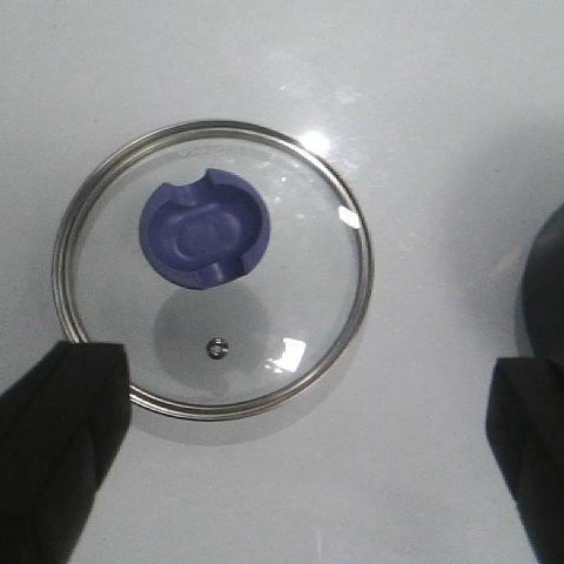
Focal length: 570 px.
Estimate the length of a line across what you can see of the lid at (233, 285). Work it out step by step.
Physical span ≈ 17.2 cm
Edge pixels: (105, 161), (324, 372)
Span in the image = √((324 - 105)² + (372 - 161)²) = 304 px
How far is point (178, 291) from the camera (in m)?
0.31
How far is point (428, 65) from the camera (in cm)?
36.4
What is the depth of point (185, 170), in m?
0.34
